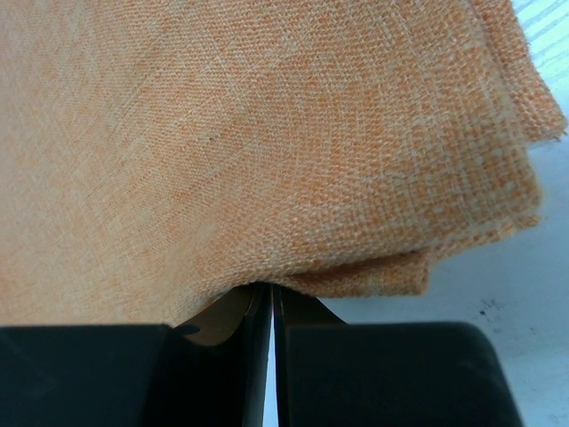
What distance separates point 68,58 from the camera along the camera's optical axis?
0.199 m

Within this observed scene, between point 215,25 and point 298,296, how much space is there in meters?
0.107

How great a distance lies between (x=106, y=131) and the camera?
19.4 cm

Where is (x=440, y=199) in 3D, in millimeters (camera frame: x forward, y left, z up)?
(97, -43, 5)

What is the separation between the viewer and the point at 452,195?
0.096m

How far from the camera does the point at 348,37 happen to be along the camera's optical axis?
0.353 feet

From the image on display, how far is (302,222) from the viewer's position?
111 mm

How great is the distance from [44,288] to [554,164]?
0.354 m

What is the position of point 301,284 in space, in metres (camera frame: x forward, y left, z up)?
(0.115, -0.005, -0.022)

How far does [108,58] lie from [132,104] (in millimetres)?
29

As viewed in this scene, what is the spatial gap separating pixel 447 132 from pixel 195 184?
110mm

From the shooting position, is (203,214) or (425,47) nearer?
(425,47)

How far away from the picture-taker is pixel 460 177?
0.308 ft

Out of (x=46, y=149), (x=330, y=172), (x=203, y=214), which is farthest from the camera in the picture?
(x=46, y=149)

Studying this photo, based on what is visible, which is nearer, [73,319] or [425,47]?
[425,47]

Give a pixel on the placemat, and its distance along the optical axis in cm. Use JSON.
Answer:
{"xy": [249, 133], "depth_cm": 13.7}

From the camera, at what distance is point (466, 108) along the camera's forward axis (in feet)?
0.294

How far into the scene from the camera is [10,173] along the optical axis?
27.9 cm
